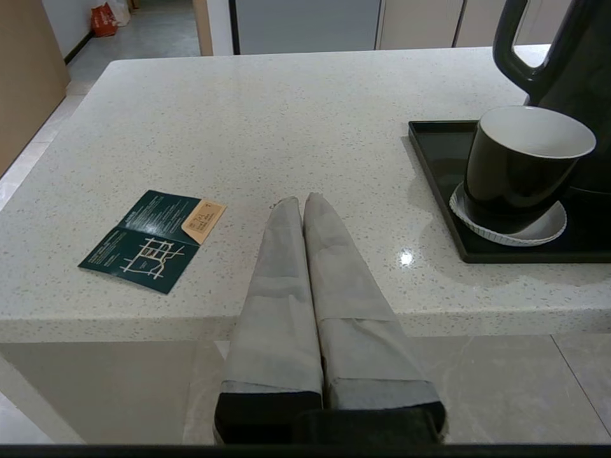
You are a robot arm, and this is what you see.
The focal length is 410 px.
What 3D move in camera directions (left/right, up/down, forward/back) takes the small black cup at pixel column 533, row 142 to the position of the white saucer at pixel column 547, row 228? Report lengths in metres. right: 0.024, down: 0.077, forward: 0.016
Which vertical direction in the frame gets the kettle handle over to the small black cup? down
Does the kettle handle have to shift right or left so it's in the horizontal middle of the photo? left
